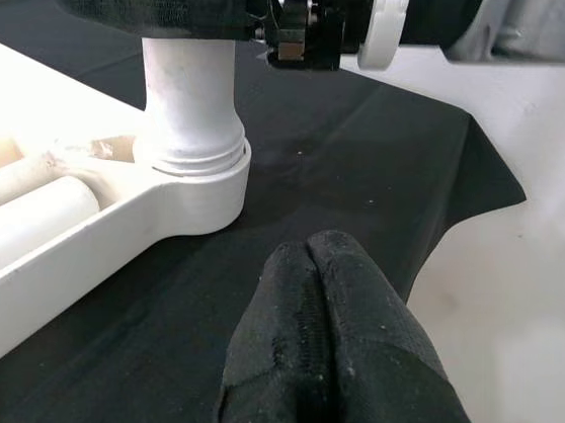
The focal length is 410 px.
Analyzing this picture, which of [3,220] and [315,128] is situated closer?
[3,220]

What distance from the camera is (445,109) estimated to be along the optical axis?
38.9 cm

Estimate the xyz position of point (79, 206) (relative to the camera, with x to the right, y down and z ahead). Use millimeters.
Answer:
(-92, -2, 185)

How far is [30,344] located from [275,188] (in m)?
0.157

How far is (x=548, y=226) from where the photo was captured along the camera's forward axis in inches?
16.26

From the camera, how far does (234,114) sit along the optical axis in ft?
0.661

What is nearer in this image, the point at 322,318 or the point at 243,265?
the point at 322,318

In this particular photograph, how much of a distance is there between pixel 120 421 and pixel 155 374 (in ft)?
0.067

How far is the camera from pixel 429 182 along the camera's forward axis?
0.300 m

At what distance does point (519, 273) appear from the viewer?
1.496 feet

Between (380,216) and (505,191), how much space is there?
0.186 metres

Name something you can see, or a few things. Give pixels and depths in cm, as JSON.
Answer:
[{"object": "socket", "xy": [191, 159], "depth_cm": 19.3}]

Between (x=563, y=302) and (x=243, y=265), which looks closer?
(x=243, y=265)

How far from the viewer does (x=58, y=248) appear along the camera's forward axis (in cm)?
15.6

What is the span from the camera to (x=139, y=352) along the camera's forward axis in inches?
6.60

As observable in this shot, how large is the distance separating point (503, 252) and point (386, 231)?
0.272 metres

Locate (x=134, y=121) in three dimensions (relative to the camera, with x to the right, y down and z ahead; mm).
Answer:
(-75, -46, 208)

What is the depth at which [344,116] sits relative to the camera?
0.355 m
